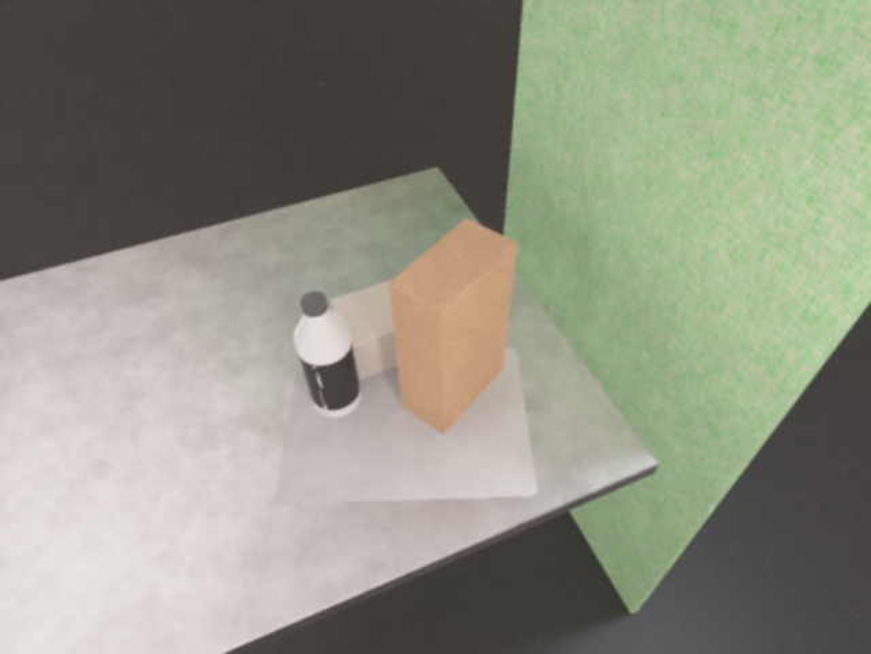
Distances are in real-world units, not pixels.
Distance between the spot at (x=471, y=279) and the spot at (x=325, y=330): 0.185 m
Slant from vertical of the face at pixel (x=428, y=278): 90 degrees
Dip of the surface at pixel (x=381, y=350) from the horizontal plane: 90 degrees
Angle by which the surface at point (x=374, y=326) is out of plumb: 90 degrees
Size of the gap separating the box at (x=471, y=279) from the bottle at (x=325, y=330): 0.059 m
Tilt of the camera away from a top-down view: 41 degrees
